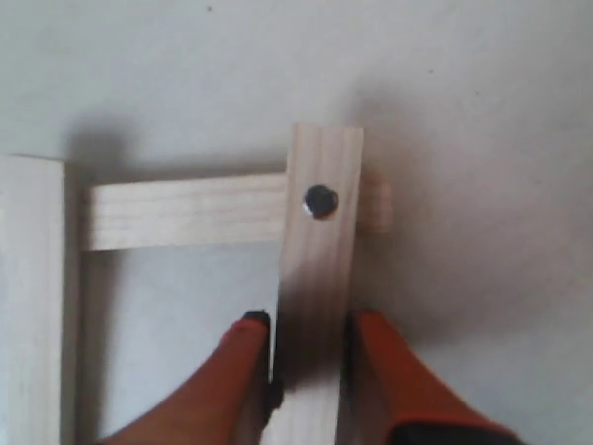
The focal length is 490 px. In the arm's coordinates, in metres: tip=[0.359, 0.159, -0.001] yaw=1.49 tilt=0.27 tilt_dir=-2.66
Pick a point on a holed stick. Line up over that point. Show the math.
Holed stick: pixel (320, 247)
Going straight down, the gripper lands at: (312, 346)
Error right in the image ≈ 0.003 m
Error up in the image ≈ 0.026 m
Image right, in the arm's axes = (cos(yaw), sin(yaw)) = (cos(1.49), sin(1.49)) = (0.081, 0.997)
Image up, in the arm's axes = (-sin(yaw), cos(yaw)) = (-0.997, 0.081)
Move = error right × image right + error up × image up = 0.003 × (0.081, 0.997) + 0.026 × (-0.997, 0.081) = (-0.026, 0.005) m
New position = tip + move = (0.359, 0.159) + (-0.026, 0.005) = (0.333, 0.164) m
Distance to move = √((-0.026)² + 0.005²) = 0.026 m
Lined up already (within 0.02 m)? 0.026 ≥ 0.02, so no
